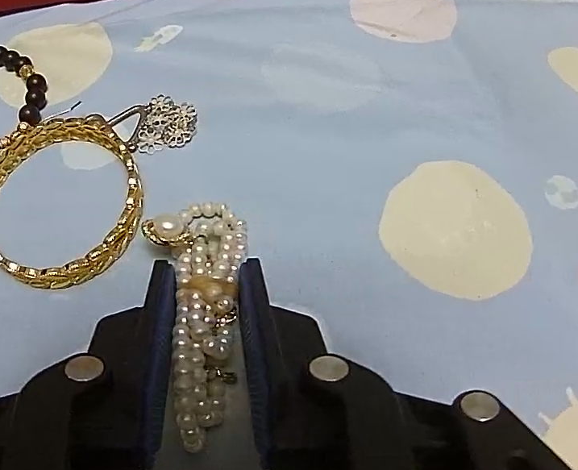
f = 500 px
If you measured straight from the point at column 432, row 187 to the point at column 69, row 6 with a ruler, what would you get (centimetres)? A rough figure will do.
17cm

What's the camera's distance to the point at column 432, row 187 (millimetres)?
150mm

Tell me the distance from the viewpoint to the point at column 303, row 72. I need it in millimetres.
172mm

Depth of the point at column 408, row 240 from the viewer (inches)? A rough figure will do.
6in

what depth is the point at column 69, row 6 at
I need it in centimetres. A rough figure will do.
19cm

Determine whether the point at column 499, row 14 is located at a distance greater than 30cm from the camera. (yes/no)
No

